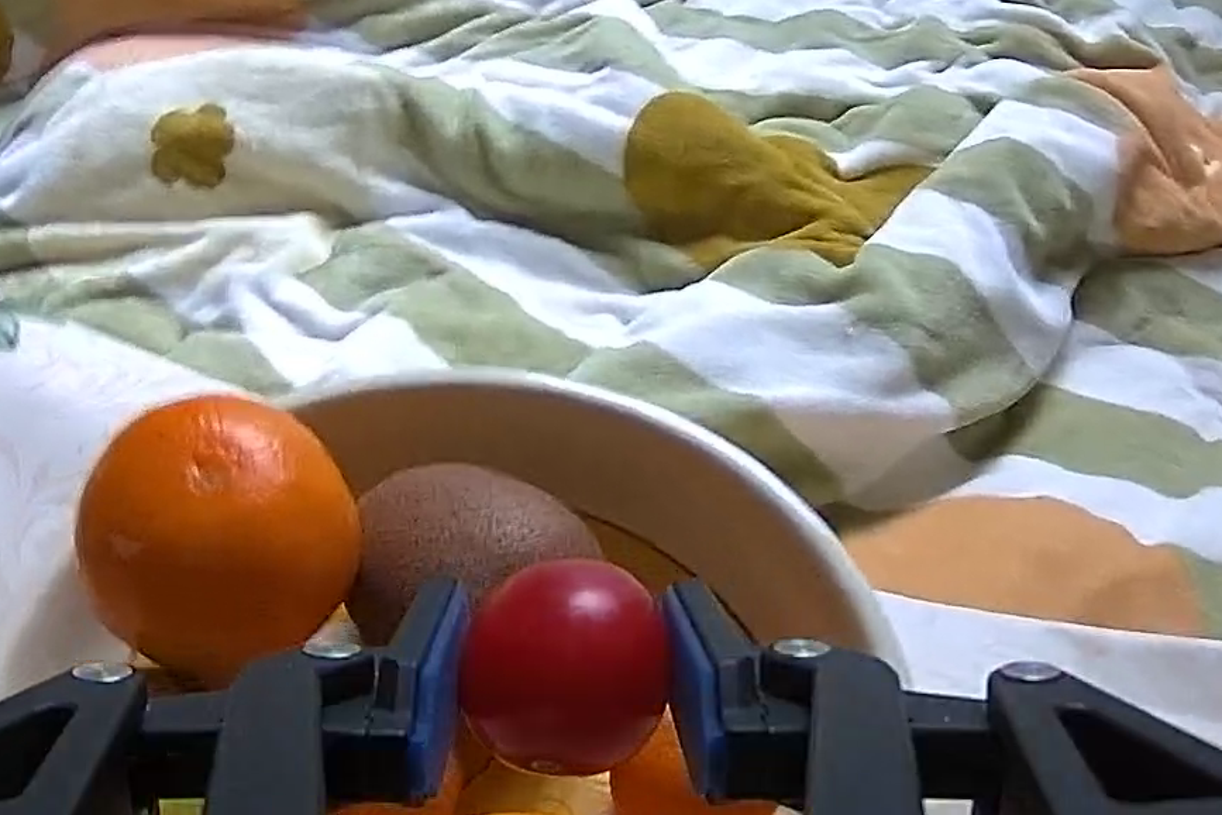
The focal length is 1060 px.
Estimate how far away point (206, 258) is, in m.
0.620
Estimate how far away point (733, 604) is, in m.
0.226
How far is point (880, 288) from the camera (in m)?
0.470
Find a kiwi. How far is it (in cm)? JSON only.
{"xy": [475, 528], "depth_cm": 20.7}
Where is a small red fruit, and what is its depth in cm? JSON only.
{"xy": [561, 680], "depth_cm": 12.2}
